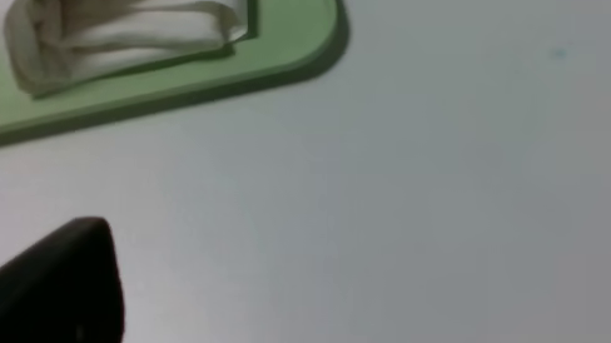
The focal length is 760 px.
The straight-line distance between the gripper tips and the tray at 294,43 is 30 centimeters.
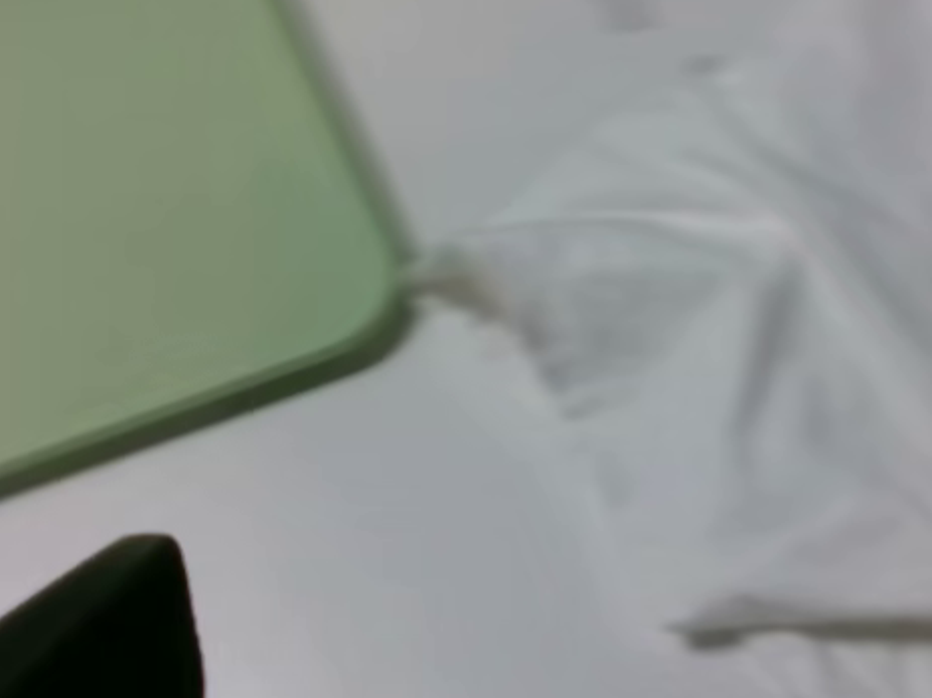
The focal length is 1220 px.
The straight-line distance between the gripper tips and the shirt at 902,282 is 31 centimeters.
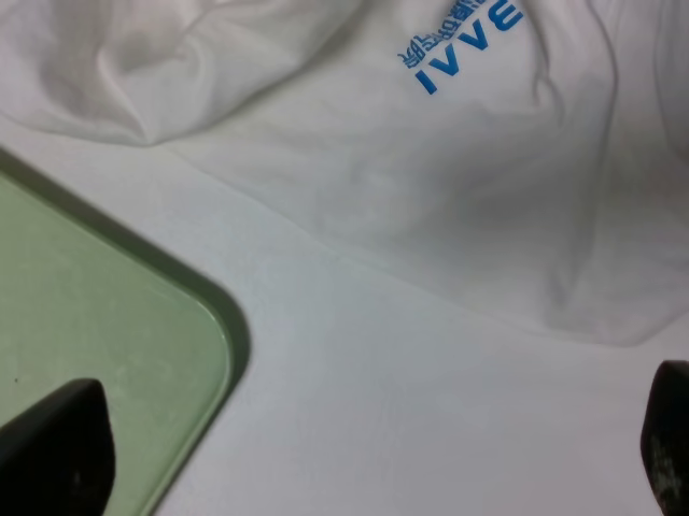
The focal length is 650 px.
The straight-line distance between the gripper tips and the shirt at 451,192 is 18 centimeters.
